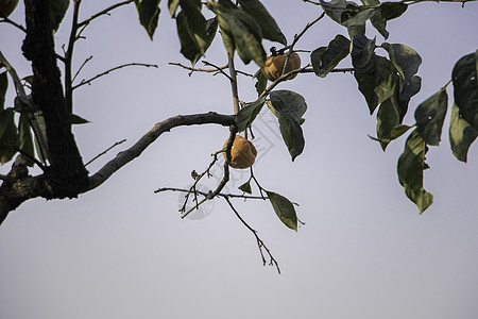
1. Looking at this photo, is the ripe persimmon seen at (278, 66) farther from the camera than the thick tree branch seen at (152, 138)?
Yes.
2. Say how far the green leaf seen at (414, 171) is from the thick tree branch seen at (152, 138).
0.42 meters.
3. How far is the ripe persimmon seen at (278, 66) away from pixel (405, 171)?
0.45 meters.
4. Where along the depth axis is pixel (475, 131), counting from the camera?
1.12 meters.
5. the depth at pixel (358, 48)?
1.33 meters.
